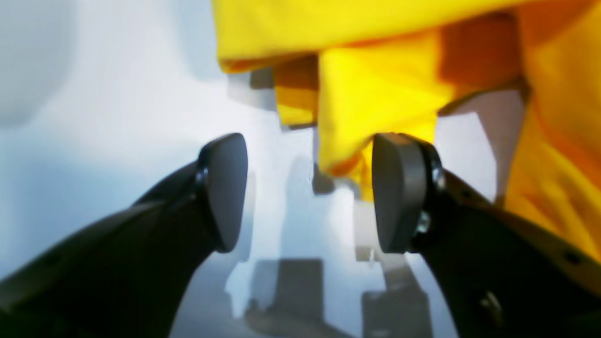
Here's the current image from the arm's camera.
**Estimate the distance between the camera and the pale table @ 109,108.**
6.5 inches

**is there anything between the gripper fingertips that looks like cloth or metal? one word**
Cloth

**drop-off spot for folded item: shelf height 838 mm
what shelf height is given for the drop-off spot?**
The drop-off shelf height is 838 mm.

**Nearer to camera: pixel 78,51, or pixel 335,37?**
pixel 335,37

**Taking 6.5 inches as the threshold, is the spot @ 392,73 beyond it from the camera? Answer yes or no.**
no

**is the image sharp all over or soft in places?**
It's soft in places, with the black gripper fingers looking blurry near the bottom.

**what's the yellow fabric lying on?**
The yellow fabric is on a pale, smooth surface.

